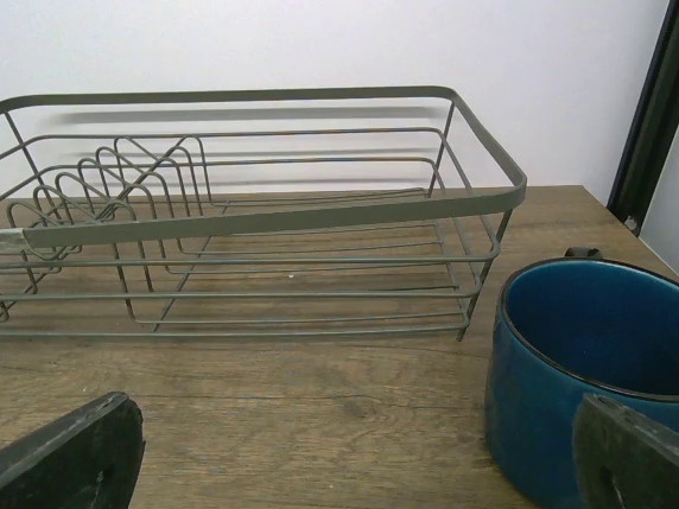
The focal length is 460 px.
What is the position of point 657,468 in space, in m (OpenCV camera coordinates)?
(0.048, 0.032, 0.068)

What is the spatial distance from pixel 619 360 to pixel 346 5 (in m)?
0.361

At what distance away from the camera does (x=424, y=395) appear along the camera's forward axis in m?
0.261

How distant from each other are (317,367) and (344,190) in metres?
0.268

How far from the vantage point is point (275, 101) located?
463 mm

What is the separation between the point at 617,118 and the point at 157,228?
460 millimetres

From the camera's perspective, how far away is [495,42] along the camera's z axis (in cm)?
42.9

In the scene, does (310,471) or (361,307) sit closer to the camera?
(310,471)

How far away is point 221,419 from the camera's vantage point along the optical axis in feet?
0.831

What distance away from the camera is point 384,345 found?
29.8 cm

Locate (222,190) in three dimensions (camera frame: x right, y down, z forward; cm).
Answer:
(-12.9, -7.1, 51.6)

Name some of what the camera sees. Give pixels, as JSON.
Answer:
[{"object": "dark blue cup", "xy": [601, 381]}, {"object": "grey wire dish rack", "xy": [245, 209]}]

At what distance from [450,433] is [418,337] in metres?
0.076

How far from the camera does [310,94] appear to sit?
0.439 meters

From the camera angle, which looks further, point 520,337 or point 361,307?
point 361,307

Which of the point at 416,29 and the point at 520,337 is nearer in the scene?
the point at 520,337

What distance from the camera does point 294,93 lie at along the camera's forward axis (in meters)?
0.439

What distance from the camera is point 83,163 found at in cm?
49.9
